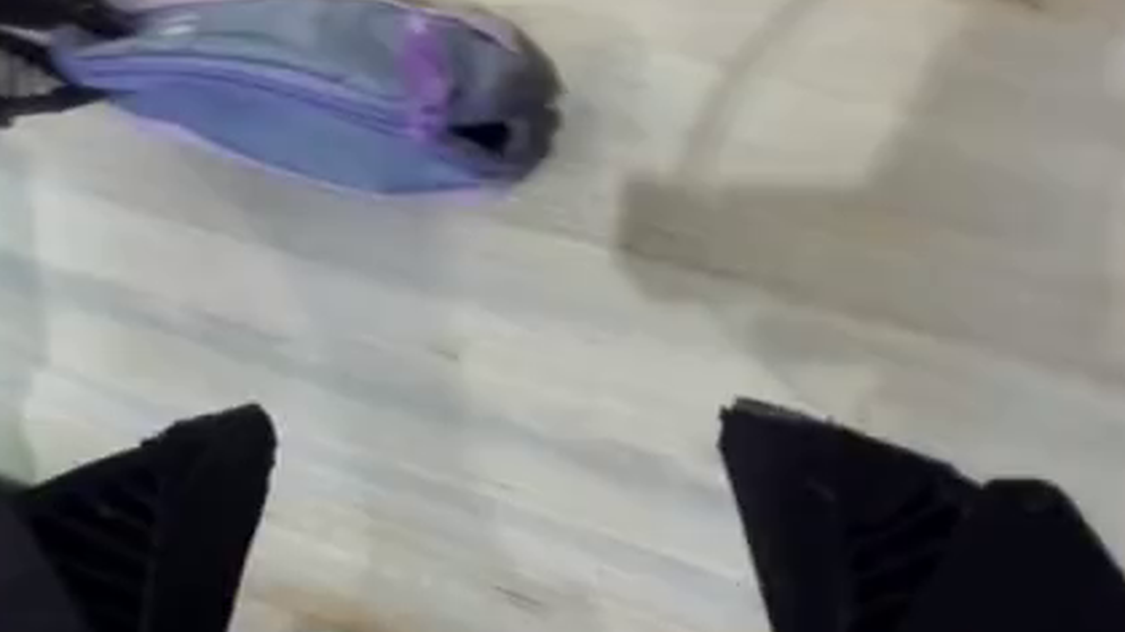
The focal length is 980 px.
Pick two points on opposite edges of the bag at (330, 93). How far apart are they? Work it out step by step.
True size ≈ 20.2 cm
Edges: (105, 93), (558, 93)
Size in the image = 558 − 105 = 453 px
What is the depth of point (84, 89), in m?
0.434
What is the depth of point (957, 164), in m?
0.409
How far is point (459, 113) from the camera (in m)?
0.382
